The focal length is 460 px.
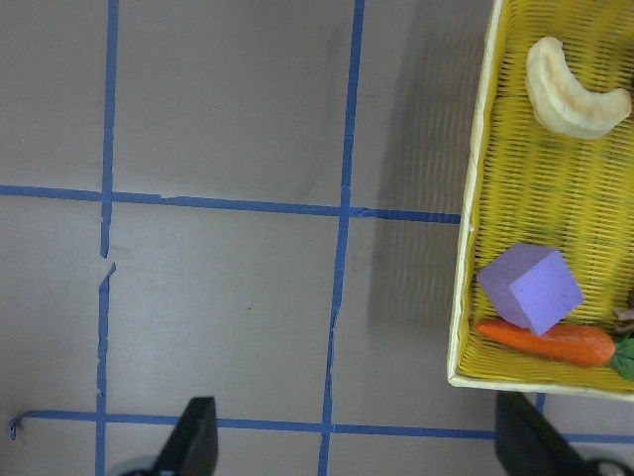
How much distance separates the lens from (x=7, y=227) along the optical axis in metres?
0.469

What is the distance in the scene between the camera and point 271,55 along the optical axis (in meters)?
0.460

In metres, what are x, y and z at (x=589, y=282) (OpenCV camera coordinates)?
(0.289, 0.045, 0.488)

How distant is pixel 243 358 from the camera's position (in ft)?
1.611

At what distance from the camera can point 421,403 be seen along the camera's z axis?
0.504 metres

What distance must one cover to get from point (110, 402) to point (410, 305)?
33.7 cm

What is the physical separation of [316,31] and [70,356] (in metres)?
0.422

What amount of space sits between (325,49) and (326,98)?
0.048m

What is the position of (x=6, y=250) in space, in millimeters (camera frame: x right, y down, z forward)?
(-321, 11, 471)

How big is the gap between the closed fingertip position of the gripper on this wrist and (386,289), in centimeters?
33.5

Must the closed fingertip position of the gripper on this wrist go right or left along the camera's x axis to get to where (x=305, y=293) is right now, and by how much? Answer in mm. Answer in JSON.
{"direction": "left", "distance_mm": 26}

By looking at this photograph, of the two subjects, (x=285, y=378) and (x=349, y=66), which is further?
(x=285, y=378)

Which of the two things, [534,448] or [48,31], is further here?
[48,31]

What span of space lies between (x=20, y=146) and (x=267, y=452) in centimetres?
41.1

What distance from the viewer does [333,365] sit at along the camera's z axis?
496 mm

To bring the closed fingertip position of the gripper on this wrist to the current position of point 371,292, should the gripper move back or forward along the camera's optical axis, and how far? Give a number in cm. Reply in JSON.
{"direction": "forward", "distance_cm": 32.9}

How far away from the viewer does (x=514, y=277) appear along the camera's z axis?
0.420 m

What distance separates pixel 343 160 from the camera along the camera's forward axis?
47.3cm

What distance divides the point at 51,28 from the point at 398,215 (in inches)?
15.50

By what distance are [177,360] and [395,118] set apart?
0.341 m

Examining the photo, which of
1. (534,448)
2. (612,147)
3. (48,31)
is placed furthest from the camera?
(612,147)

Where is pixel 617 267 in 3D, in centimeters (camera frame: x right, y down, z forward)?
(32.0, 2.9, 48.9)

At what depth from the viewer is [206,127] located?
465 mm

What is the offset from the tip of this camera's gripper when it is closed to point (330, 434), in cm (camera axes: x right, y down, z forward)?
(0.1, 15.6, 34.3)

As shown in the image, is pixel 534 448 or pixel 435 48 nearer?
pixel 534 448

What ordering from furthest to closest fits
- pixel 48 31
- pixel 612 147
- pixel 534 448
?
1. pixel 612 147
2. pixel 48 31
3. pixel 534 448

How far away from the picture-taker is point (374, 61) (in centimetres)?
46.4
